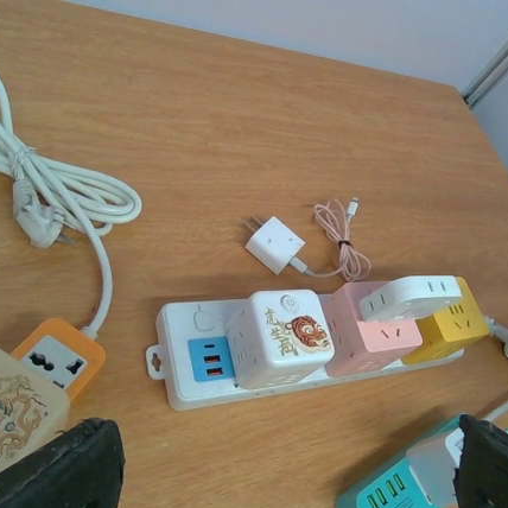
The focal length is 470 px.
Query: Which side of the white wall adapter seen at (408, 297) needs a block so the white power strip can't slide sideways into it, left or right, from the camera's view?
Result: left
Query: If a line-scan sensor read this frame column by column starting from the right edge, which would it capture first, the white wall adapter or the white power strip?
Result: the white wall adapter
